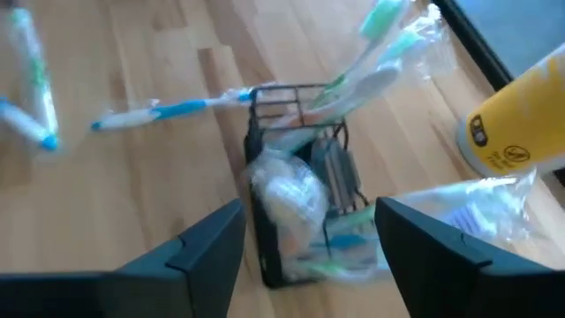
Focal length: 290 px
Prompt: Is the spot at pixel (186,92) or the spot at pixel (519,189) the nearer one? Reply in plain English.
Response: Going with the spot at pixel (519,189).

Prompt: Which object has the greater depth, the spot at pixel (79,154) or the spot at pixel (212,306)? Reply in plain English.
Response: The spot at pixel (79,154) sits farther back.

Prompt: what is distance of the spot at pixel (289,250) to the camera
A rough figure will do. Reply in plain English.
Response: The spot at pixel (289,250) sits about 7in away.

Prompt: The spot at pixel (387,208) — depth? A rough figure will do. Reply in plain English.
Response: I'd estimate 4in.

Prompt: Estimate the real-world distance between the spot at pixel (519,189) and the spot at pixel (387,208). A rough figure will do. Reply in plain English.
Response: Close to 3in.

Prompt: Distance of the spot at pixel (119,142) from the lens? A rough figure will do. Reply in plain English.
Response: Approximately 12in.

